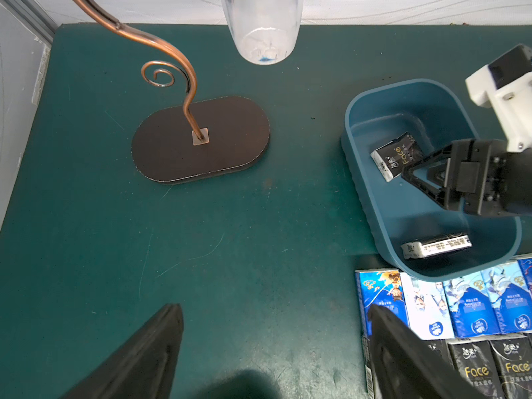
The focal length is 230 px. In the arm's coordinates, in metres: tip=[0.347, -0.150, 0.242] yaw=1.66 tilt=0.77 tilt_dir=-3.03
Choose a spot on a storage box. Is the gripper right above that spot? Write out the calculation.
Storage box: at (368, 191)
Going straight down, the gripper lands at: (277, 282)
Gap right in the image ≈ 0.112 m
Gap up in the image ≈ 0.102 m
Image right, in the arm's axes = (cos(yaw), sin(yaw)) = (cos(1.66), sin(1.66)) = (-0.089, 0.996)
Image up, in the arm's axes = (-sin(yaw), cos(yaw)) = (-0.996, -0.089)
Move = gap right × image right + gap up × image up = 0.112 × (-0.089, 0.996) + 0.102 × (-0.996, -0.089) = (-0.112, 0.102) m
Goal = tip + move = (0.347, -0.150) + (-0.112, 0.102) = (0.235, -0.048) m
Distance to move = √((-0.112)² + 0.102²) = 0.151 m
Lined up (within 0.02 m)? 0.151 ≥ 0.02, so no
